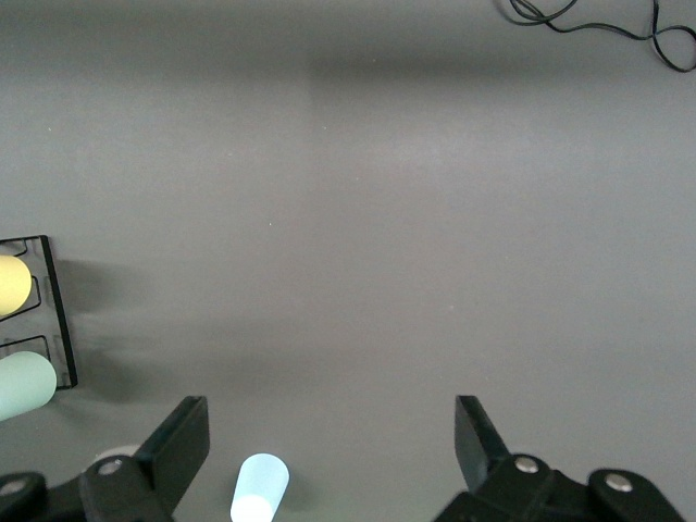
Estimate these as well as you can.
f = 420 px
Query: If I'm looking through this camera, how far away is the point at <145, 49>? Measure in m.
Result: Maybe 0.554 m.
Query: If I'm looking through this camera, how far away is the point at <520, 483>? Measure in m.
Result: Maybe 0.098 m.
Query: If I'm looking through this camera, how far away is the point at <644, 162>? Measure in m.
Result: Maybe 0.577 m.
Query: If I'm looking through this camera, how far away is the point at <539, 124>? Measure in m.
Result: Maybe 0.569 m.
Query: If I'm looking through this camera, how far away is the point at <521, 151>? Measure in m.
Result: Maybe 0.575 m.
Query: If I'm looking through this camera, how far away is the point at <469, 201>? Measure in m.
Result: Maybe 0.585 m.
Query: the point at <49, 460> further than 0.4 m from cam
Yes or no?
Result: Yes.
